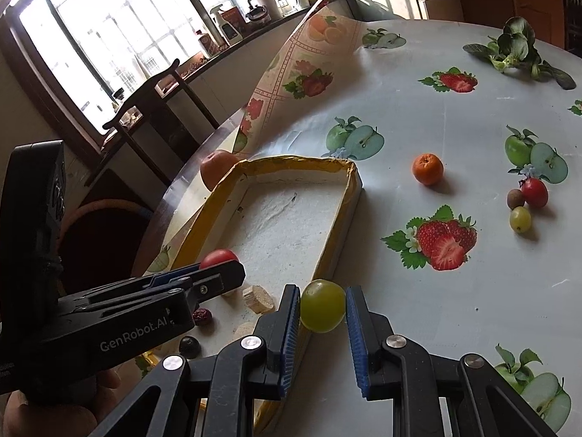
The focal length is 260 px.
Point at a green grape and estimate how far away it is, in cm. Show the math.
Pixel: (322, 301)
Edges: (322, 279), (322, 332)
Apparent size = 332 - 279 = 53 px
Real size ~ 2.6 cm
Distance from the camera = focal length * real size / apparent size = 260 * 2.6 / 53 = 12.8 cm
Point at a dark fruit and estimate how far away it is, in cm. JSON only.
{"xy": [190, 348], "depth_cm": 24.2}
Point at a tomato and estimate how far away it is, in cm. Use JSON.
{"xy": [220, 255], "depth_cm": 17.5}
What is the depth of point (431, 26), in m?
0.377
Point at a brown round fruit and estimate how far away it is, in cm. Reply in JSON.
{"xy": [218, 163], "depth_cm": 38.4}
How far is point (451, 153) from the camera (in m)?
0.284
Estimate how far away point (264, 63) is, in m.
1.206
